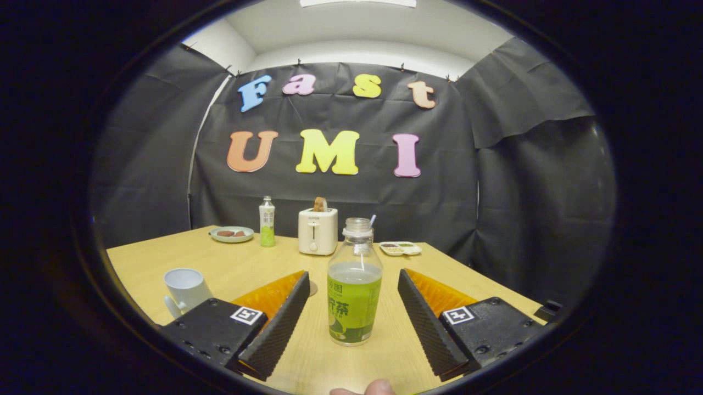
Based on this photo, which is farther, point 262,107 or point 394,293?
point 262,107

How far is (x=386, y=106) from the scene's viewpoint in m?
0.910

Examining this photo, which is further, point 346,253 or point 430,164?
point 430,164

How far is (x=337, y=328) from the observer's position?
14.9cm

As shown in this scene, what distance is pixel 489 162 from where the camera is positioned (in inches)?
29.71

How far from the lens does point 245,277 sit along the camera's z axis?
0.328 metres

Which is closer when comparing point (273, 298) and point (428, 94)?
point (273, 298)

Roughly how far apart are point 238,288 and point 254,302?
0.997ft

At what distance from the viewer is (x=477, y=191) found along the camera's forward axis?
0.837m

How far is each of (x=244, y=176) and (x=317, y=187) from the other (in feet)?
1.443

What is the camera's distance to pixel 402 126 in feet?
2.999

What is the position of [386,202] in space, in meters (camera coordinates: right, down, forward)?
(0.154, 0.010, 0.904)

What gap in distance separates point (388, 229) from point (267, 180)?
0.704 meters

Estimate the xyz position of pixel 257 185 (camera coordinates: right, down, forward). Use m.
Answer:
(-0.535, -0.095, 0.851)

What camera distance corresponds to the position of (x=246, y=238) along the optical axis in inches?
23.94

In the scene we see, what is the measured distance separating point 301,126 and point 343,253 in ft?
3.096

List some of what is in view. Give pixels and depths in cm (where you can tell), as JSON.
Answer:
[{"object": "wooden table", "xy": [247, 263], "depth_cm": 41.2}, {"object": "white cup", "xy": [185, 288]}, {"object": "uncapped clear bottle", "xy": [355, 286]}, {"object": "person", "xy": [374, 389]}, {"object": "plate", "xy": [232, 234]}, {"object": "white toaster", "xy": [317, 231], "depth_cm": 58.5}]

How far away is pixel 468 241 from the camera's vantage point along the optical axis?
0.845 meters
